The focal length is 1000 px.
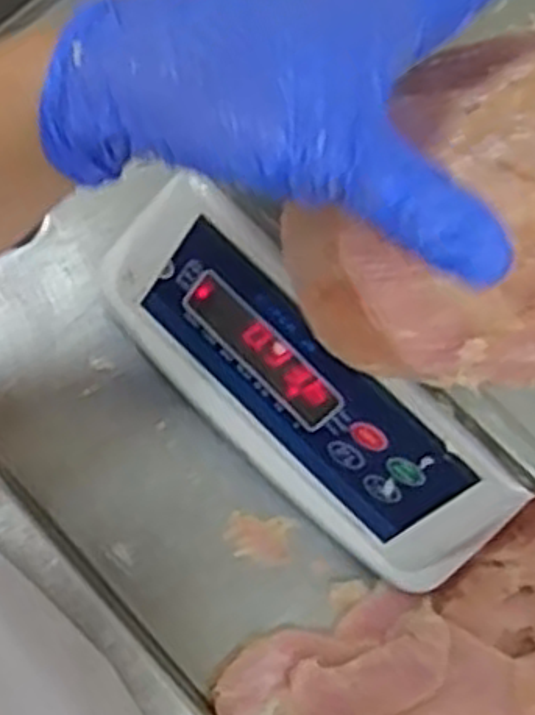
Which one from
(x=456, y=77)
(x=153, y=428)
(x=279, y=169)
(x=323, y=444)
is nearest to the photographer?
(x=279, y=169)

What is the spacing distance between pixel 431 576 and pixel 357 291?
215mm

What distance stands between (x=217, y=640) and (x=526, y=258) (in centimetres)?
27.5

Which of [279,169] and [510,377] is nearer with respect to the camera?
[279,169]

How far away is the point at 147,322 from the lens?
49.5 centimetres

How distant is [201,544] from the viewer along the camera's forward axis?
0.523 m

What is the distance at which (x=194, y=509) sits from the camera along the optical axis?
526mm

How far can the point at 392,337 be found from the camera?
0.330 meters

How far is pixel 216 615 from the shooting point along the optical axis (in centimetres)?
51.6

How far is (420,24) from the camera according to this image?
0.279 metres

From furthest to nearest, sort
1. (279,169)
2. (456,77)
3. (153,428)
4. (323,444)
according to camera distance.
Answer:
(153,428), (323,444), (456,77), (279,169)

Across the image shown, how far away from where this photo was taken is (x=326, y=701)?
505 millimetres

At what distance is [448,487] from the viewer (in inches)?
17.68

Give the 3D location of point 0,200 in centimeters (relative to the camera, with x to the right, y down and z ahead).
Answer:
(-8.0, -4.7, 29.2)

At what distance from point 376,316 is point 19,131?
0.418 ft

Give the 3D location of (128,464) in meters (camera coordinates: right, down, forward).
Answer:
(-0.074, 0.056, 0.526)

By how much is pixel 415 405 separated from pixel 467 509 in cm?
6.1

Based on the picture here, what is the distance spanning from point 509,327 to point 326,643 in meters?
0.247

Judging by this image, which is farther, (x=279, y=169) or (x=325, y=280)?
(x=325, y=280)

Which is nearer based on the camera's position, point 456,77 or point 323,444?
point 456,77

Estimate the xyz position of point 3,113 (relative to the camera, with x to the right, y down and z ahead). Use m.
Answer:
(-0.075, -0.069, 0.272)

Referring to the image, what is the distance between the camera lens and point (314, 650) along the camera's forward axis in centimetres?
51.2

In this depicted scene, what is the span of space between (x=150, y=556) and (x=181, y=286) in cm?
14.6
